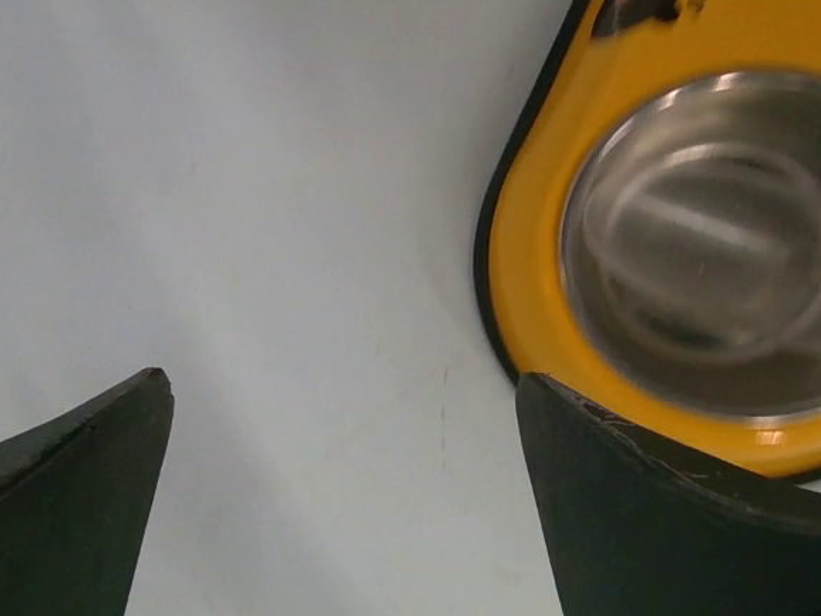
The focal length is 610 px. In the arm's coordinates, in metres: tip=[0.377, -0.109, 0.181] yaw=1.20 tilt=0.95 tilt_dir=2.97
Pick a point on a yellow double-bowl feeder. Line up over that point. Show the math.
Yellow double-bowl feeder: at (756, 74)
Going straight down, the gripper lands at: (430, 357)
Error right in the picture ≈ 0.135 m
Error up in the picture ≈ 0.113 m
Picture right, in the arm's axes = (cos(yaw), sin(yaw)) = (cos(1.20), sin(1.20)) = (0.362, 0.932)
Picture up, in the arm's axes = (-sin(yaw), cos(yaw)) = (-0.932, 0.362)
Move = error right * picture right + error up * picture up = 0.135 * (0.362, 0.932) + 0.113 * (-0.932, 0.362) = (-0.056, 0.167) m
Target = tip + move = (0.377, -0.109) + (-0.056, 0.167) = (0.321, 0.058) m
Length of the move = sqrt((-0.056)^2 + 0.167^2) = 0.176 m
Lined up before moving (within 0.02 m)? 0.176 >= 0.02, so no
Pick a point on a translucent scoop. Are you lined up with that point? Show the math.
Translucent scoop: at (776, 263)
Going straight down, the gripper lands at: (430, 357)
Error right in the picture ≈ 0.150 m
Error up in the picture ≈ 0.040 m
Picture right, in the arm's axes = (cos(yaw), sin(yaw)) = (cos(1.20), sin(1.20)) = (0.362, 0.932)
Picture up, in the arm's axes = (-sin(yaw), cos(yaw)) = (-0.932, 0.362)
Move = error right * picture right + error up * picture up = 0.150 * (0.362, 0.932) + 0.040 * (-0.932, 0.362) = (0.017, 0.154) m
Target = tip + move = (0.377, -0.109) + (0.017, 0.154) = (0.394, 0.045) m
Length of the move = sqrt(0.017^2 + 0.154^2) = 0.155 m
Lined up (within 0.02 m)? 0.155 >= 0.02, so no
